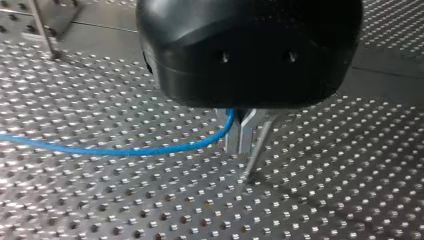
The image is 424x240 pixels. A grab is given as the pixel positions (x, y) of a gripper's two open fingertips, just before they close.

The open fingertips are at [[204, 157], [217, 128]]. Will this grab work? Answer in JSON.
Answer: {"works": false, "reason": "off_balance"}

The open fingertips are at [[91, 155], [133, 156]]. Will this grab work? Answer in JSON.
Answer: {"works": false, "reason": "too_narrow"}

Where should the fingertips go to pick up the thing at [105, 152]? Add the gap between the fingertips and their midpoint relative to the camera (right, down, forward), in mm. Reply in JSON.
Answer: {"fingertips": [[142, 176], [152, 147]], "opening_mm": 36, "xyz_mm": [-71, 38, 326]}

